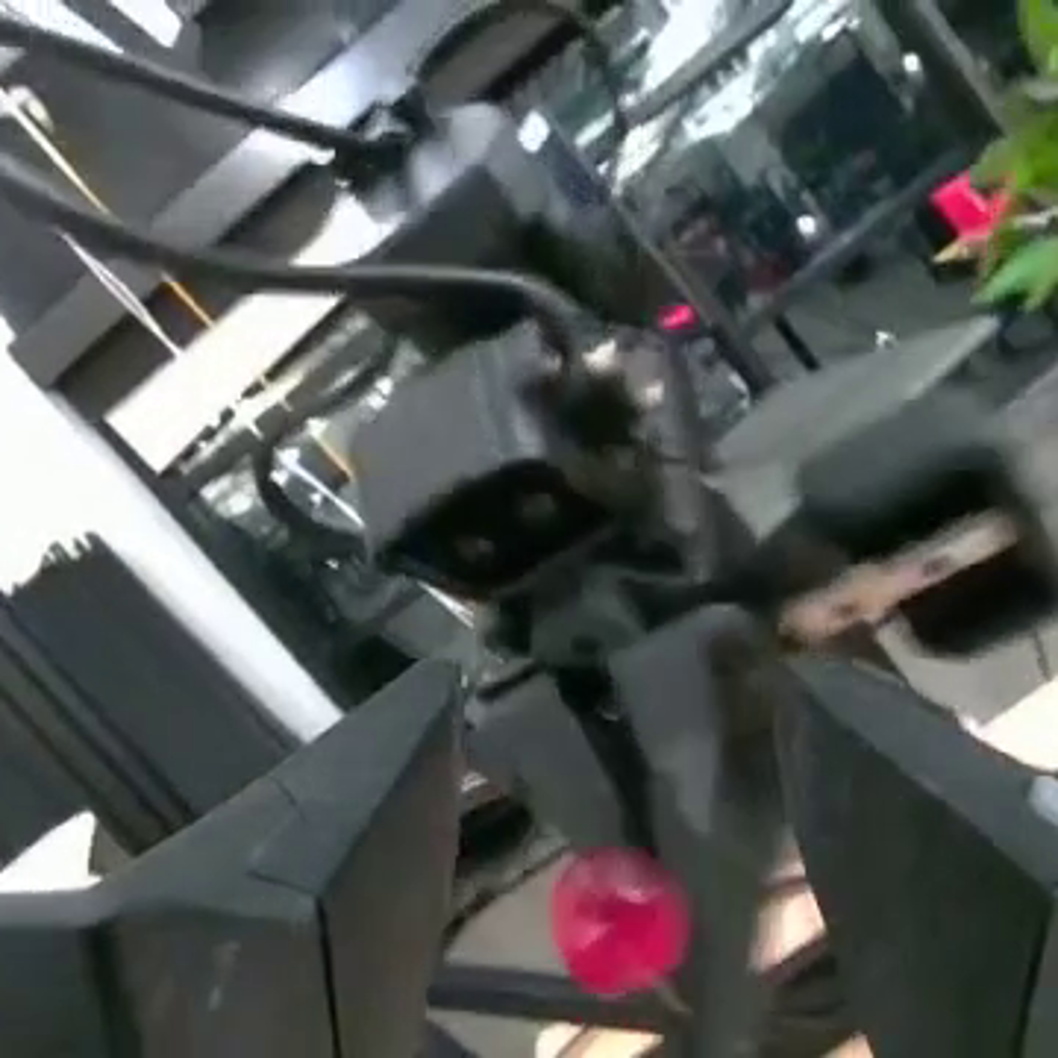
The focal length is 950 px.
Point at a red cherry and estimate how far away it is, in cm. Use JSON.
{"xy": [618, 900], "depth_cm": 16.1}
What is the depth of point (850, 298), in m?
3.555
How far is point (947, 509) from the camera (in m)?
0.190
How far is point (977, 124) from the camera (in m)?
3.366
